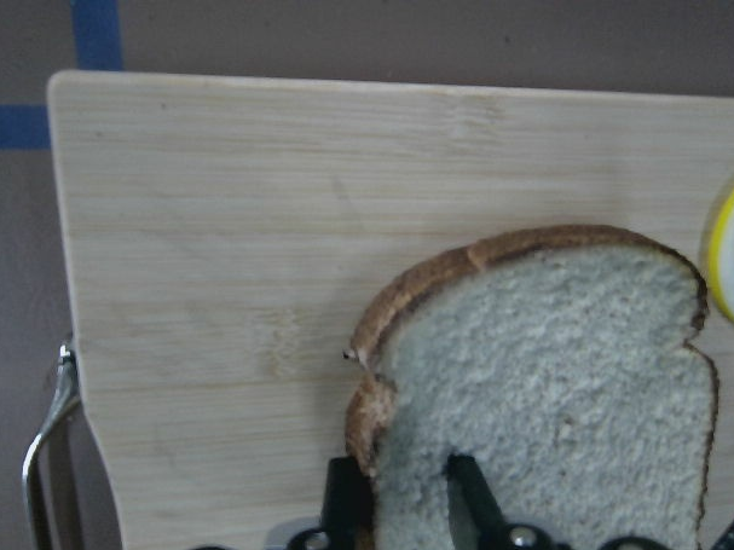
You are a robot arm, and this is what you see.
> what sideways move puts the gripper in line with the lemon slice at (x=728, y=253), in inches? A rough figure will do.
right by 4 inches
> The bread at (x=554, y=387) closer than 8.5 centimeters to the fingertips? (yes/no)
yes
